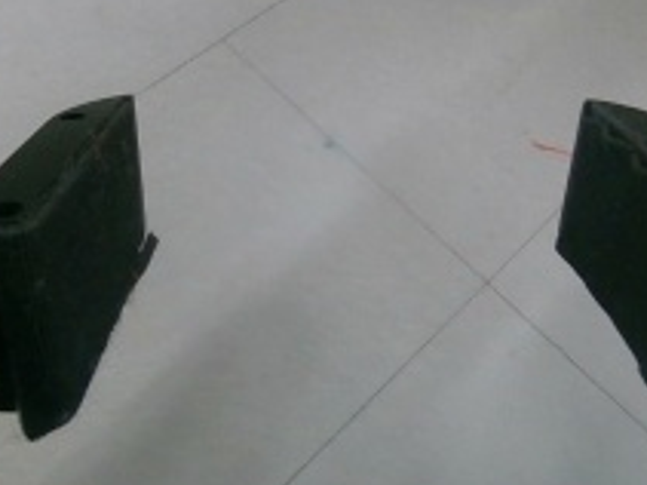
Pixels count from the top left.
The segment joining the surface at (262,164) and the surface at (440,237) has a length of 0.046 metres.
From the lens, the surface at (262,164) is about 0.160 metres away.
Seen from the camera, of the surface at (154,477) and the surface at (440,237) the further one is the surface at (440,237).
